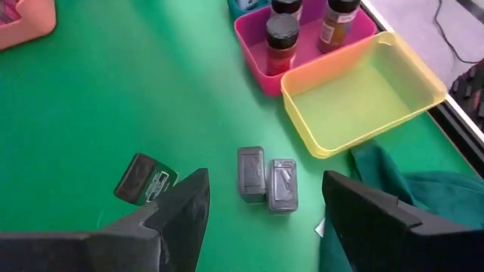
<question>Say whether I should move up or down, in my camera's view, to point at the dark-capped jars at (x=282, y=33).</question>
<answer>up</answer>
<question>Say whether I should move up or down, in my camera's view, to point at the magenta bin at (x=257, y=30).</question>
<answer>up</answer>
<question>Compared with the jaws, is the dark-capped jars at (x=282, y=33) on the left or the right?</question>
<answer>right</answer>
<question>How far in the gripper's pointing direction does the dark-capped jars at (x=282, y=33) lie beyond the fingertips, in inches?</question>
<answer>9.8 inches</answer>
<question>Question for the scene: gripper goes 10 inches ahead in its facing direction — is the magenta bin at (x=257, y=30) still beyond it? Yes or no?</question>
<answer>yes</answer>
